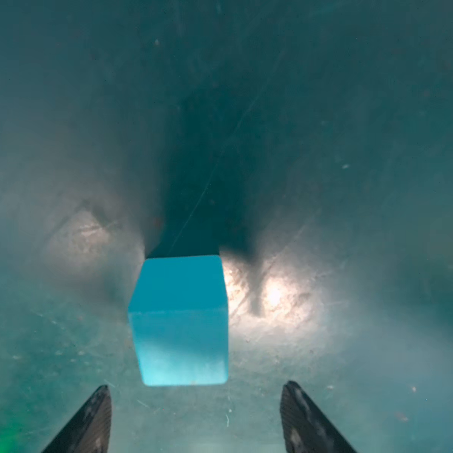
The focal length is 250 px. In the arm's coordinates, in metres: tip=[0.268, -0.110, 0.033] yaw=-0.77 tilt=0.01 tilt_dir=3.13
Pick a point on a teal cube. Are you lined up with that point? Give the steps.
Teal cube: at (179, 317)
Where the gripper would land: (193, 338)
Offset right in the image: about -0.004 m
Offset up in the image: about 0.038 m
Image right, in the arm's axes = (cos(yaw), sin(yaw)) = (cos(-0.77), sin(-0.77)) = (0.718, -0.696)
Image up, in the arm's axes = (-sin(yaw), cos(yaw)) = (0.696, 0.718)
Move = offset right * image right + offset up * image up = -0.004 * (0.718, -0.696) + 0.038 * (0.696, 0.718) = (0.024, 0.030) m
Goal = tip + move = (0.268, -0.110) + (0.024, 0.030) = (0.292, -0.080) m
Distance to move = sqrt(0.024^2 + 0.030^2) = 0.038 m
Lined up (within 0.02 m)? 0.038 >= 0.02, so no
